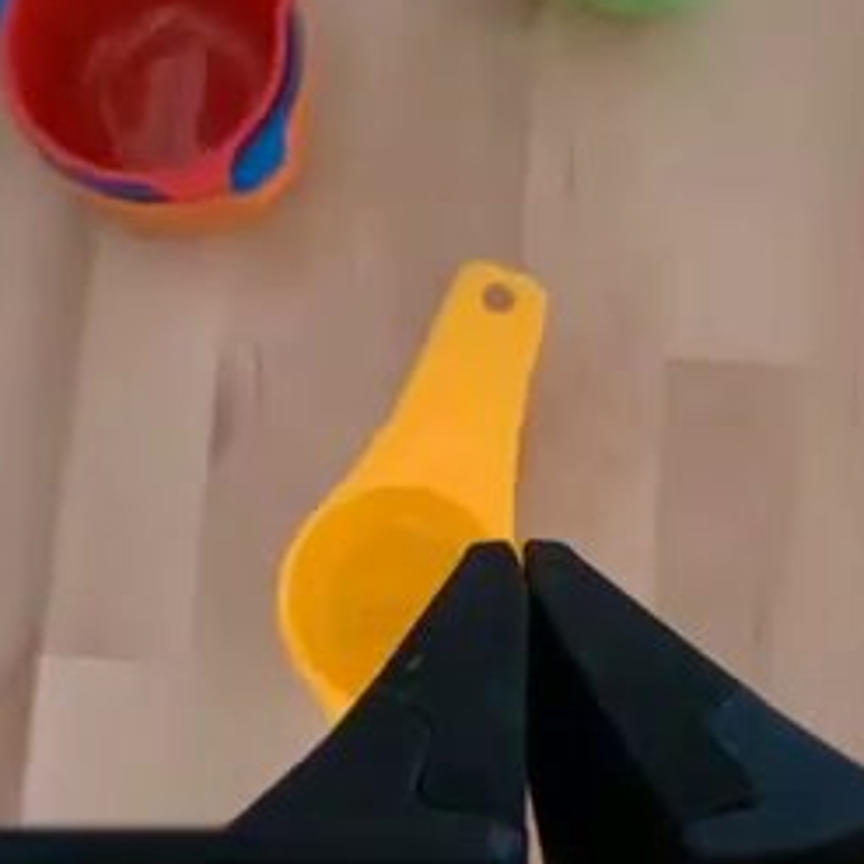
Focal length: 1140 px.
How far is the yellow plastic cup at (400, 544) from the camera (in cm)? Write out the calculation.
Actual span ≈ 12.7 cm
Edges: (312, 688), (544, 314)
Span in pixels = √((544 − 312)² + (688 − 314)²) = 440 px
Depth = focal length × actual span ÷ span in pixels = 1140 × 12.7 ÷ 440 = 32.9 cm
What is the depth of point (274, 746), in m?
0.345
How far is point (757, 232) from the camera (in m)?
0.365
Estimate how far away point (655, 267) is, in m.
0.363
